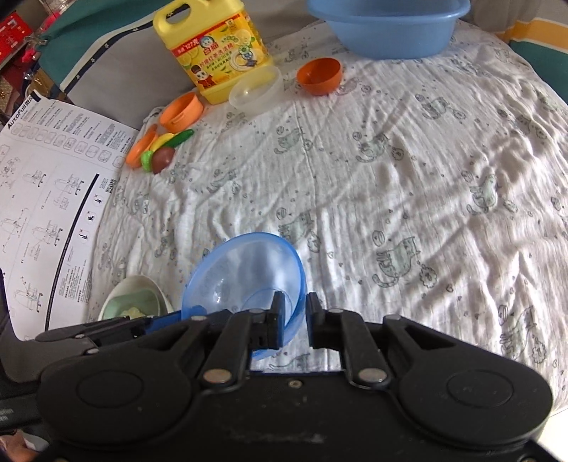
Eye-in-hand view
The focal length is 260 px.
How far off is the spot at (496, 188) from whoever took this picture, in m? The spot at (496, 188) has a depth from the camera of 0.191 meters.
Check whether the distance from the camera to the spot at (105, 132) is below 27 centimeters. No.
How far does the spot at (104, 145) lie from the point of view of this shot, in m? The spot at (104, 145) is at a depth of 0.563 meters.
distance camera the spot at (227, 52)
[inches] Relative to the camera, the spot at (227, 52) sits at a depth of 14.0 inches.
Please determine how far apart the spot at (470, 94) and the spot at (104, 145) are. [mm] The spot at (104, 145) lies at a distance from the spot at (470, 94) of about 818 millimeters.
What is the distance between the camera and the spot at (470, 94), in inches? The distance from the camera to the spot at (470, 94) is 9.7 inches.
